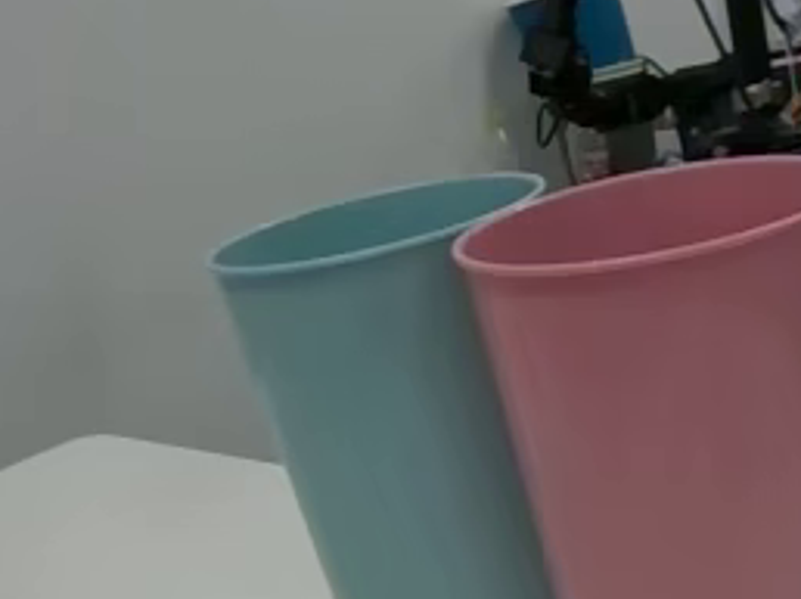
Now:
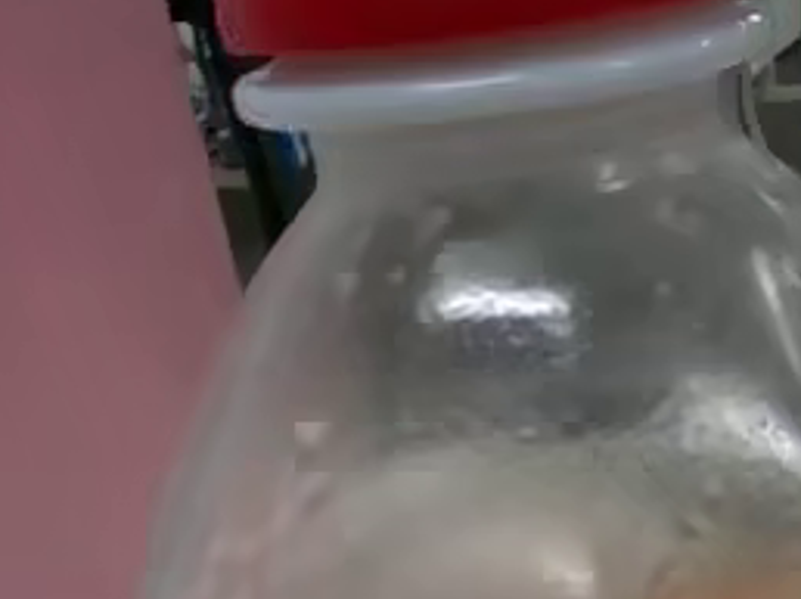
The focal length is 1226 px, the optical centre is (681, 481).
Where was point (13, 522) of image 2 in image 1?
out of view
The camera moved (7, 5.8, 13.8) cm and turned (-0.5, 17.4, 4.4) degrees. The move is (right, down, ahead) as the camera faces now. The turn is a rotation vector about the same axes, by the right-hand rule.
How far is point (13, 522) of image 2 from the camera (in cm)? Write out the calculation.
Match in image 1: out of view, so can't triangulate
Depth by eye ~ 33.7 cm
